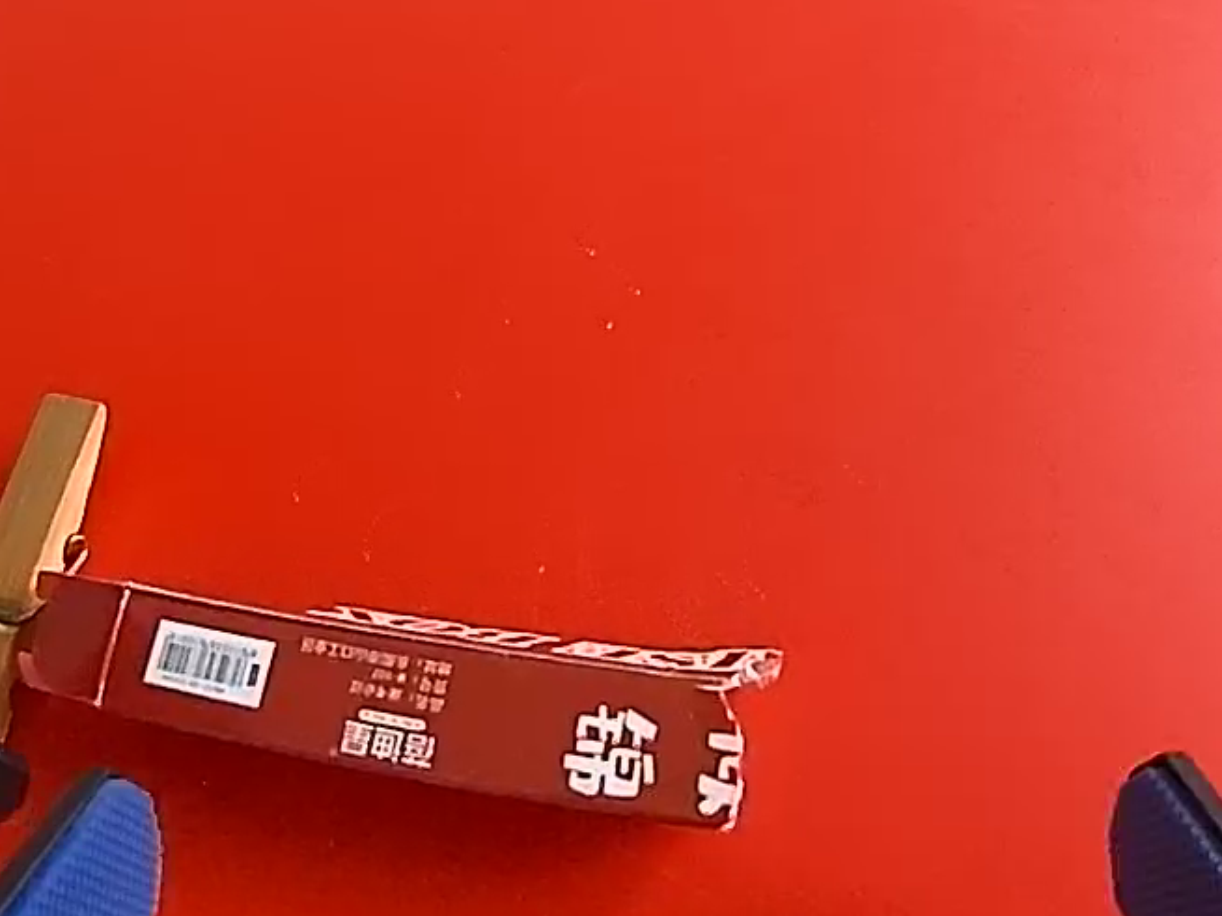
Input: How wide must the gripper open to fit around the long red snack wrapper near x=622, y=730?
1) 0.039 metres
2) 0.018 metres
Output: 2) 0.018 metres
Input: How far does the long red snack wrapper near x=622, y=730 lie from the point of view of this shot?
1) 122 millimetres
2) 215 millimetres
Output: 1) 122 millimetres
